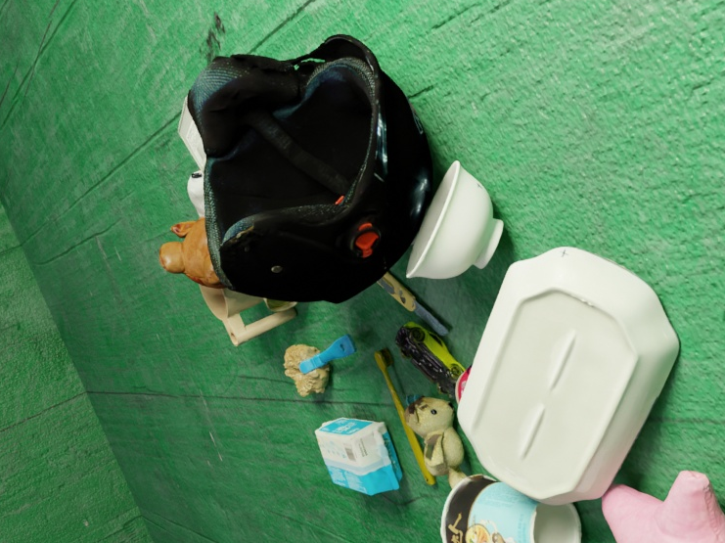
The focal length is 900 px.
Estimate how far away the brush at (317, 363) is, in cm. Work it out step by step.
Opposite edges: (284, 366), (355, 352)
Real size parallel to the image plane ≈ 10.0 cm
Size in pixels = sqrt((355 - 284)^2 + (366 - 352)^2) = 72 px
Depth = focal length * real size / size in pixels = 900 * 10.0 / 72 = 125.0 cm
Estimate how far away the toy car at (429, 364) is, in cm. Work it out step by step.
Opposite edges: (396, 334), (458, 395)
Real size parallel to the image plane ≈ 9.8 cm
Size in pixels = sqrt((458 - 396)^2 + (395 - 334)^2) = 87 px
Depth = focal length * real size / size in pixels = 900 * 9.8 / 87 = 101.4 cm
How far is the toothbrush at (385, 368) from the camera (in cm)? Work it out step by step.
Opposite edges: (380, 349), (428, 484)
Real size parallel to the image plane ≈ 18.3 cm
Size in pixels = sqrt((428 - 380)^2 + (484 - 349)^2) = 143 px
Depth = focal length * real size / size in pixels = 900 * 18.3 / 143 = 115.2 cm
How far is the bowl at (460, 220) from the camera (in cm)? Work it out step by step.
Opposite edges: (459, 161), (408, 278)
Real size parallel to the image plane ≈ 12.0 cm
Size in pixels = sqrt((459 - 408)^2 + (278 - 161)^2) = 128 px
Depth = focal length * real size / size in pixels = 900 * 12.0 / 128 = 84.4 cm
